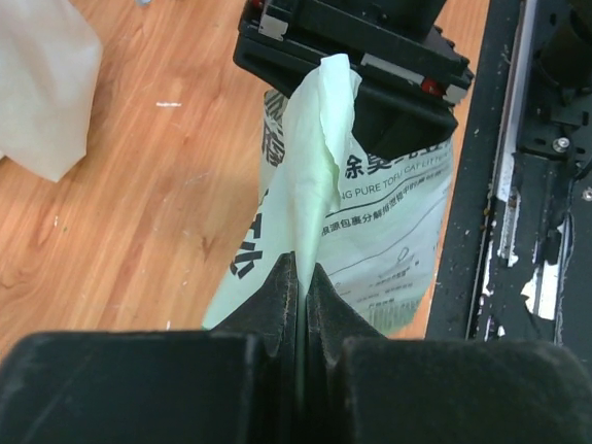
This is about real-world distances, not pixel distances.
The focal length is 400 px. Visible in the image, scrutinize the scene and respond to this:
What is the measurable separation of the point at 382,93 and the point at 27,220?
369mm

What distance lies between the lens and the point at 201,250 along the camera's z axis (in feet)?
1.198

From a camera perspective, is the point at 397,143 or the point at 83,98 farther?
the point at 83,98

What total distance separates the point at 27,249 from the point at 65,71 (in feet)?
0.553

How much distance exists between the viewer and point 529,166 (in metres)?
0.368

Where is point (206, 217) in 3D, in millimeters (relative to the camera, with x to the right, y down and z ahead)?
(-83, -4, 374)

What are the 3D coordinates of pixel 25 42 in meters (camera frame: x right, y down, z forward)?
(-0.196, -0.130, 0.291)

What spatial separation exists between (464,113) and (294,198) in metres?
0.330

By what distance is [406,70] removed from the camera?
160 millimetres

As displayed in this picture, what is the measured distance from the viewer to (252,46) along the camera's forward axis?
150 millimetres

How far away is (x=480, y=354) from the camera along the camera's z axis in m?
0.033

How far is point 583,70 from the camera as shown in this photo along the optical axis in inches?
13.71

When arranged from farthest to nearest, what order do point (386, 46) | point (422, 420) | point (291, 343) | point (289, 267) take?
1. point (386, 46)
2. point (289, 267)
3. point (291, 343)
4. point (422, 420)

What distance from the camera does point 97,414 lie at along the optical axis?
0.100ft

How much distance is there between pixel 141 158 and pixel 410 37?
0.314 metres

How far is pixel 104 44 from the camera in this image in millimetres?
441

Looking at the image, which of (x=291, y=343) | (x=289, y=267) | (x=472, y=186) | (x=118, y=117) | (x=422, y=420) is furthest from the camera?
(x=118, y=117)

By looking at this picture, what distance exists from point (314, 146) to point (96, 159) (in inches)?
13.66

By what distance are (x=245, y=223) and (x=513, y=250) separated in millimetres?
239

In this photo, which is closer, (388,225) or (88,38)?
(388,225)

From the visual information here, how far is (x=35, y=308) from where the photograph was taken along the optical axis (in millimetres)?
360

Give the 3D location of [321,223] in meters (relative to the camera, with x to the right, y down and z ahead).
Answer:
(0.008, 0.000, 0.120)
